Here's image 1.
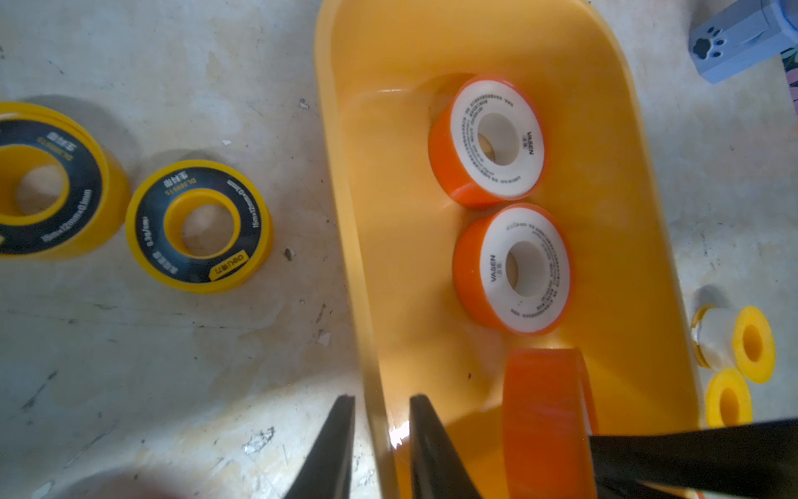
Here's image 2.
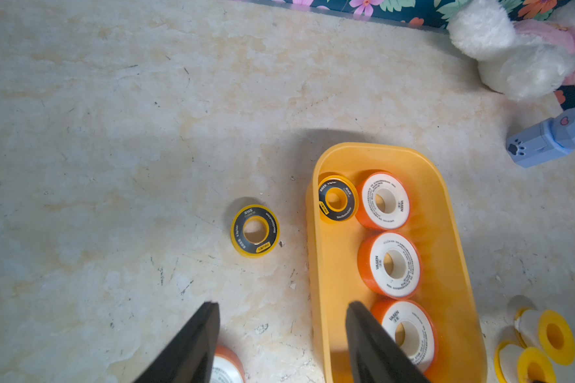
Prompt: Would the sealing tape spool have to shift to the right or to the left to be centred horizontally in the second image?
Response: left

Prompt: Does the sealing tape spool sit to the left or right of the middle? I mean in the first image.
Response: left

